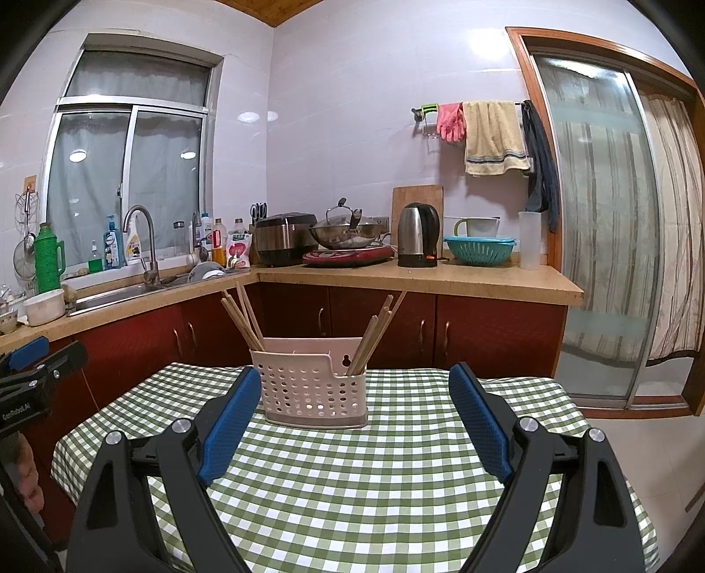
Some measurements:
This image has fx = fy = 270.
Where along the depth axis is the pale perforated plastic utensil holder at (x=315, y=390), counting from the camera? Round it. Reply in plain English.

The distance from the camera to the pale perforated plastic utensil holder at (x=315, y=390) is 41 cm.

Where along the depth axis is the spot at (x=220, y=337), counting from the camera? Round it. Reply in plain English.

The distance from the camera to the spot at (x=220, y=337) is 93 cm.

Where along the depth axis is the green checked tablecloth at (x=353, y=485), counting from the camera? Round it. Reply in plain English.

The distance from the camera to the green checked tablecloth at (x=353, y=485) is 30 cm.

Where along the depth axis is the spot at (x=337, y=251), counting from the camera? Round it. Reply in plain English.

The distance from the camera to the spot at (x=337, y=251) is 106 cm.

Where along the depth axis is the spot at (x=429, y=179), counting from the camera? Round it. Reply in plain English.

The distance from the camera to the spot at (x=429, y=179) is 118 cm.

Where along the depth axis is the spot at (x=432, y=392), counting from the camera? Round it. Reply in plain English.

The distance from the camera to the spot at (x=432, y=392) is 52 cm.

